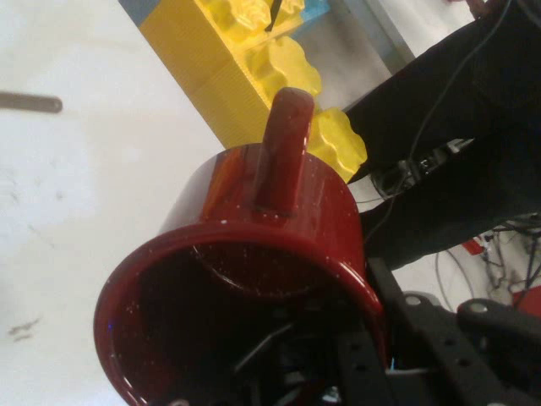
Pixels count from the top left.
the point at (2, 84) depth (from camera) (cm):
47.1
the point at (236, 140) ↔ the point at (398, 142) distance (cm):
31.8
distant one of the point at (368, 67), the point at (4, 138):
point at (368, 67)
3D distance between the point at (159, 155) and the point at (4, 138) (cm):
15.8
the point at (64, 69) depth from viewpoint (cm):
52.6
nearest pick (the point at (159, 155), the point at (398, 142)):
point at (159, 155)
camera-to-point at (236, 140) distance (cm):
97.5
